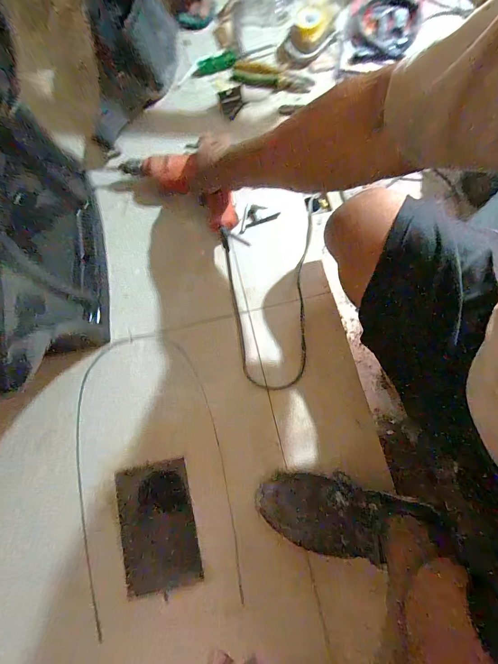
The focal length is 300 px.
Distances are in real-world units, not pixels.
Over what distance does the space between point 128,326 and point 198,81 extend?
59.9 cm

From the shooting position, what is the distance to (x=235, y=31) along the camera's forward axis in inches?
30.26

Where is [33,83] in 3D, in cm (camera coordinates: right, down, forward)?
(-39.9, -46.1, 55.7)

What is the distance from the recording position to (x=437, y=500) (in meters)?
0.399

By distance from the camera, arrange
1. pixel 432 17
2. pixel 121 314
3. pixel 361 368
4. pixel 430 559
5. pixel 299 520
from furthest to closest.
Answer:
pixel 432 17, pixel 361 368, pixel 121 314, pixel 299 520, pixel 430 559

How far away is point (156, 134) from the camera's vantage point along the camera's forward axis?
2.195 feet

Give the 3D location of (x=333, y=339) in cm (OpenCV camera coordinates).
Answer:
(16.0, 1.4, 56.9)

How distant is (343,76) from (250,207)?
41.5cm

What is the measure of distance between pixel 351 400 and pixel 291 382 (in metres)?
0.107

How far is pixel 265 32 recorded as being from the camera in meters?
0.743

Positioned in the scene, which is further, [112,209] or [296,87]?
[296,87]

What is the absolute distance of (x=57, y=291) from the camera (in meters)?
0.540

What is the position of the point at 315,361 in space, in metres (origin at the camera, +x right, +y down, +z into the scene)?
(0.123, 0.056, 0.561)

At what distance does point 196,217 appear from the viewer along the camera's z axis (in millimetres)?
607

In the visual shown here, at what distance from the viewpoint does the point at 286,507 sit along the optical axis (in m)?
0.477

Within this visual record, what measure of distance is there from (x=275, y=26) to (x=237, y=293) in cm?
72.3

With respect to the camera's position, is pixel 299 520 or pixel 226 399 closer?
pixel 299 520

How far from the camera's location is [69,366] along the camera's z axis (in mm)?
572

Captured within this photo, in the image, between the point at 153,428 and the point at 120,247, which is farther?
the point at 120,247

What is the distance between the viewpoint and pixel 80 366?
1.867ft

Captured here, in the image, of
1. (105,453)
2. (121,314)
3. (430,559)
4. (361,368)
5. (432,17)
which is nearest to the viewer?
(430,559)

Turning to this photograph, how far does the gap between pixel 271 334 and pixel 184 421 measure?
0.230m

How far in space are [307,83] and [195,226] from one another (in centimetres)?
44.8
